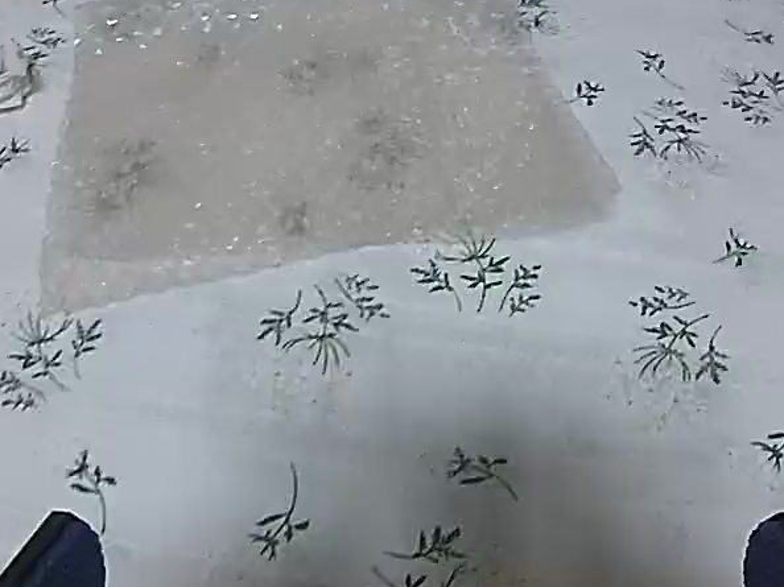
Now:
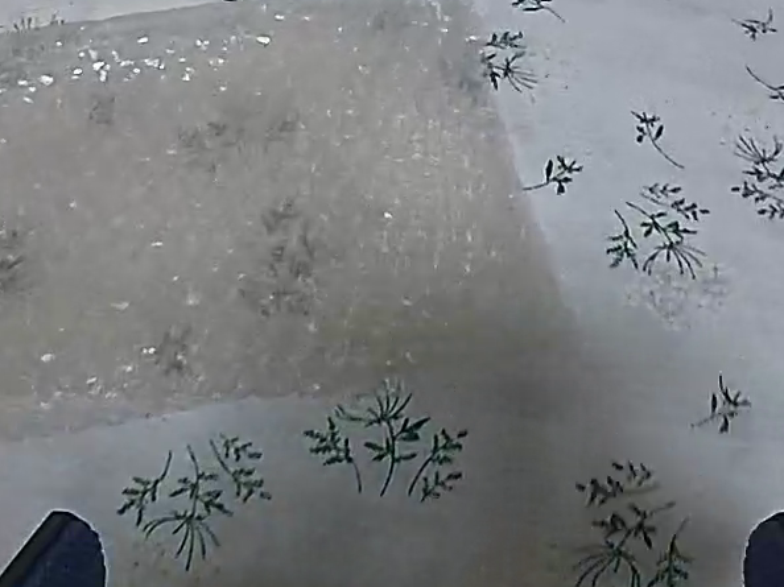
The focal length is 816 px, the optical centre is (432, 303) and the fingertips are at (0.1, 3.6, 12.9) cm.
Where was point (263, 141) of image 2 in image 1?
[349, 72]
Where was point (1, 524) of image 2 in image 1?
[149, 361]
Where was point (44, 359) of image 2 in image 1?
[185, 227]
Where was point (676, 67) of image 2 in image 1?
[670, 20]
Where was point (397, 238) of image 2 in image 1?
[469, 136]
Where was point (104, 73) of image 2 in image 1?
[208, 26]
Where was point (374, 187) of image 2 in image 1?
[444, 102]
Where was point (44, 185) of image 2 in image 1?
[166, 106]
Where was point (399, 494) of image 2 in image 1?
[491, 310]
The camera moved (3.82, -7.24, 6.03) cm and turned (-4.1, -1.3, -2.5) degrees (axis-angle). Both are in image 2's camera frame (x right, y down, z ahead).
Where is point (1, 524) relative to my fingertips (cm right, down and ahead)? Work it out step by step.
Same point in image 1: (149, 361)
Lens distortion: too large to triangulate
Depth by eye ≈ 21.7 cm
Right of the camera ≈ -13.1 cm
Down from the camera ≈ 6.7 cm
From the fingertips = (right, down, depth) - fingertips = (-13.1, 6.7, 21.7) - (0.1, 3.6, 12.9) = (-13.2, 3.1, 8.8) cm
Would closing now pinch that exact spot? no
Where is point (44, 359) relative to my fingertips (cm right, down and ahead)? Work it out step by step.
Same point in image 1: (185, 227)
Lens distortion: noticeable, but triangulation still works here
Corrected for the turn = (185, 227) rotated by (4.1, 1.3, 2.5) degrees = (208, 158)
Disparity in y = 158 - 359 = -201 px
Pixels from centre = 158 - 303 = -145 px
Depth = (focal length · move down - pixels from centre · move ahead) / disparity = (816 · (-7.24) - (-145) · 6.03) / (-201) = (-5907.84 - (-874.35)) / (-201) = -5033.49 / (-201) = 25.0 cm
Right of the camera ≈ -12.9 cm
Down from the camera ≈ 1.9 cm
From the fingertips = (right, down, depth) - fingertips = (-12.9, 1.9, 25.0) - (0.1, 3.6, 12.9) = (-13.0, -1.7, 12.1) cm
Would closing now pinch that exact spot? no
